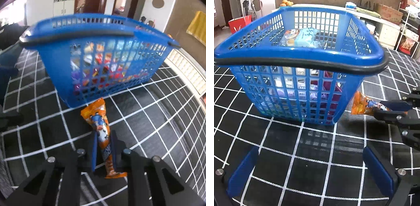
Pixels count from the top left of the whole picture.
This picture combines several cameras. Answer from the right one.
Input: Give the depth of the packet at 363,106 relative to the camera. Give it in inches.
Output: 6.9 in
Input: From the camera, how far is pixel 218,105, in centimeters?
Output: 19.6 cm
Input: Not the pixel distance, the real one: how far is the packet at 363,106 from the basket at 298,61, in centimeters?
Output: 13.3 cm
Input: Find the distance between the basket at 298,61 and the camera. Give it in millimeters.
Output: 78 mm
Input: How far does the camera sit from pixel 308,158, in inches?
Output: 6.0 in
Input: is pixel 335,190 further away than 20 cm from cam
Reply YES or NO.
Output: NO
